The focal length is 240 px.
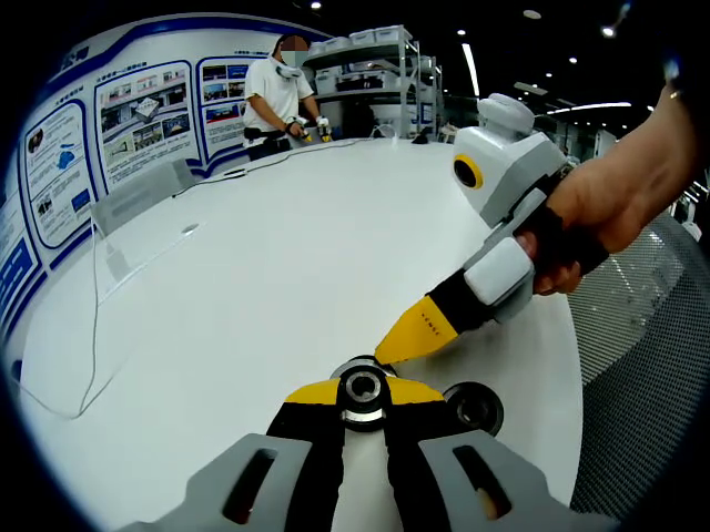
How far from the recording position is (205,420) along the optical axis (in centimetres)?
11.0

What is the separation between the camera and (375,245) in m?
0.277

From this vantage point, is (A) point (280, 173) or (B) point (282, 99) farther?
(B) point (282, 99)

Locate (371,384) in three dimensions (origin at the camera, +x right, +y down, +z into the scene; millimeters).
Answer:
(6, 64, 124)

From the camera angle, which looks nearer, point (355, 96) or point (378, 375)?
point (378, 375)

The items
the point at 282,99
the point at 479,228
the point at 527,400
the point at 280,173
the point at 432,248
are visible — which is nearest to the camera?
the point at 527,400

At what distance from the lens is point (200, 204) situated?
0.498 meters

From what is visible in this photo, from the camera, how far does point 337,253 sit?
26.8cm

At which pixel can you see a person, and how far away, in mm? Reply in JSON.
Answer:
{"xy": [279, 93], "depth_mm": 1121}

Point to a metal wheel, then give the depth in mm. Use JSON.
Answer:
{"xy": [363, 388], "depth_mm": 124}

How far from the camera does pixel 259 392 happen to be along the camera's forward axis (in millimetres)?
134

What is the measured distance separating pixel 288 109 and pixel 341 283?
1.555 metres

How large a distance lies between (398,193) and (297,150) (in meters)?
0.984

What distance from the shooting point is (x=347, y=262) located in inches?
9.95

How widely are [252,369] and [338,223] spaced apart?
23.5 centimetres

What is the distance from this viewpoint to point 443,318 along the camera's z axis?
112 mm

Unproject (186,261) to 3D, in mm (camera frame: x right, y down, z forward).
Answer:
(-253, -17, 274)

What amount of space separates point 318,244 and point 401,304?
0.137m

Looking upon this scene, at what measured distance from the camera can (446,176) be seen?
0.554 meters
